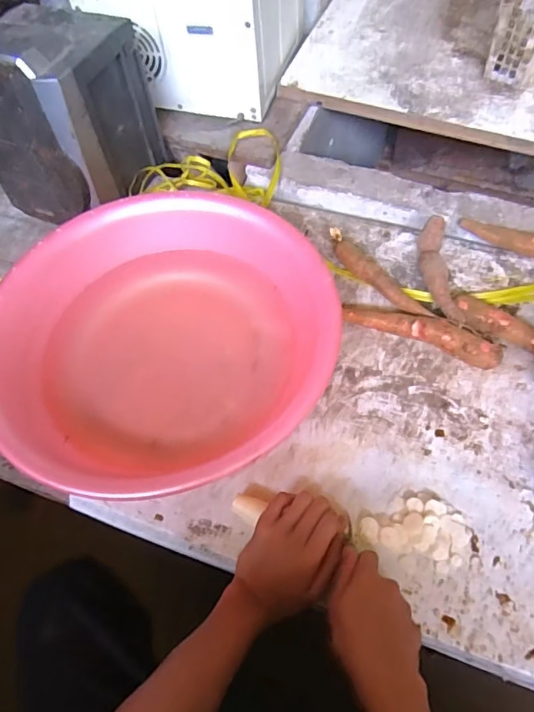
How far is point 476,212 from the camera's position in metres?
0.782

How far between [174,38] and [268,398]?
2.034 feet

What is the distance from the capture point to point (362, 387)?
0.647 m

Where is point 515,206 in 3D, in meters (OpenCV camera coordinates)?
(0.391, -0.236, 0.782)

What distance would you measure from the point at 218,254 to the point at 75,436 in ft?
1.020

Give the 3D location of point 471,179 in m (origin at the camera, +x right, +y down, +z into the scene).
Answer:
(0.659, -0.570, 1.602)

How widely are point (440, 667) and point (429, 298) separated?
752 mm

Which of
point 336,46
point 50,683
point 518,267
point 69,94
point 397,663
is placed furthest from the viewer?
point 336,46

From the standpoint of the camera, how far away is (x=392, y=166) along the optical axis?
166.2 cm

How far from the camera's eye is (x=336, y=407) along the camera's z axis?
632 mm

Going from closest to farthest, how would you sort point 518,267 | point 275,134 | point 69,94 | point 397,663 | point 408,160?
point 397,663
point 69,94
point 518,267
point 275,134
point 408,160

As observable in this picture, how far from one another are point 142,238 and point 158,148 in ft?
0.859

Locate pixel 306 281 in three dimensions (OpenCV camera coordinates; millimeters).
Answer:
(50, -93, 622)

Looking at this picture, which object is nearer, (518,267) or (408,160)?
(518,267)

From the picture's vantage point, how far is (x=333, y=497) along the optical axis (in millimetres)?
573

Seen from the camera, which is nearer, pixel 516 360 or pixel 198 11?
pixel 516 360

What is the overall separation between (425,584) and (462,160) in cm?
144.0

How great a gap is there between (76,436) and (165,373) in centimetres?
13.8

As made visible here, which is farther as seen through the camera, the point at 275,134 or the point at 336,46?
the point at 336,46

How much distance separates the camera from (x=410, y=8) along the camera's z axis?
102.7 centimetres

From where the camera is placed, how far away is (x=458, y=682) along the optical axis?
0.966 metres

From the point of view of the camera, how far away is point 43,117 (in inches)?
26.11

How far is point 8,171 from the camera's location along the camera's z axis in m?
0.752
